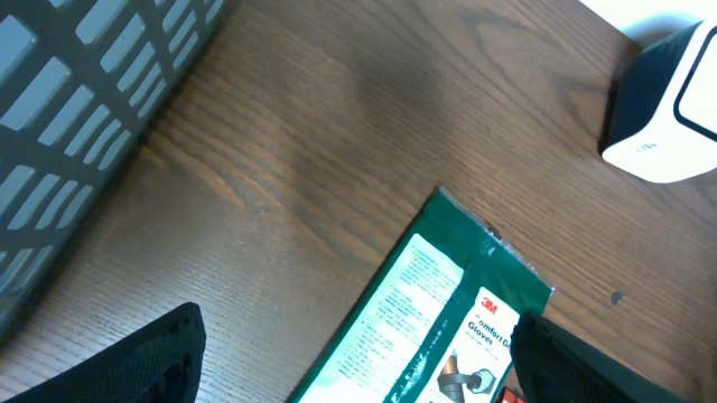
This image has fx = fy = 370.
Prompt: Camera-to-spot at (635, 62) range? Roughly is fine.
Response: Around 0.37m.

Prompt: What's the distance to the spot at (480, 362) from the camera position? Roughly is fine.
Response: Close to 0.28m.

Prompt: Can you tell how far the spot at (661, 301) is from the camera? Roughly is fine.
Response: That's 0.36m.

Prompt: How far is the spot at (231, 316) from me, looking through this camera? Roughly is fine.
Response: 0.25m or so.

